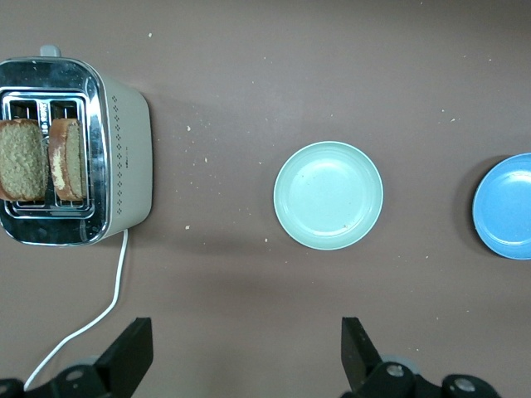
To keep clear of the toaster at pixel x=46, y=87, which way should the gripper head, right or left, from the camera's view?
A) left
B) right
B) right
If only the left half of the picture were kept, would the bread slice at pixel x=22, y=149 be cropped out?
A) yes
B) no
B) no
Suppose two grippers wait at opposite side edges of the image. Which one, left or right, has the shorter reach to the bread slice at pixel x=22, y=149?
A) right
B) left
B) left
